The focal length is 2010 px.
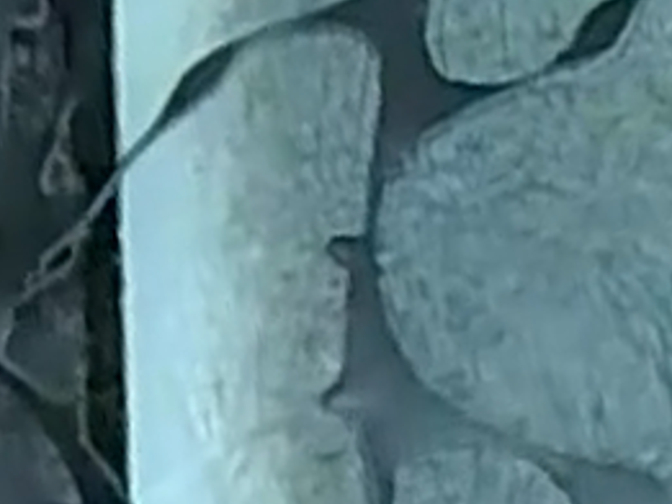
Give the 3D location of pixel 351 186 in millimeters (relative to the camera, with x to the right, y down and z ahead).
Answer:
(3, -13, 411)

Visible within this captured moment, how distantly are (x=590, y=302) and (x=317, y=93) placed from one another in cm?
7.0

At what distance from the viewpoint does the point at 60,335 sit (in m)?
0.42

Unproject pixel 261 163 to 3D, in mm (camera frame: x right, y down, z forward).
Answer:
(-15, -18, 410)

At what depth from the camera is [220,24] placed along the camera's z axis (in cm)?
41.9

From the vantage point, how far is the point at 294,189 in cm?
40.8

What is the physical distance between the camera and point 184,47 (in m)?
0.42

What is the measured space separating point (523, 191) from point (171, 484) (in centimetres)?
9.9

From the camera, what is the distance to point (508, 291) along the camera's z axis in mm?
404

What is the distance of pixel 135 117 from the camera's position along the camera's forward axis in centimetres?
41.0

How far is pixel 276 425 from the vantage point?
383mm

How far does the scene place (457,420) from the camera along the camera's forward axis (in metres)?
0.39

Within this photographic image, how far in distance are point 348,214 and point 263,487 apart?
0.06m

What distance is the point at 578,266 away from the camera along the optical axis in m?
0.41

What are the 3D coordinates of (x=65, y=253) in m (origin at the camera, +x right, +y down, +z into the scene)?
(-0.056, 0.000, 0.415)
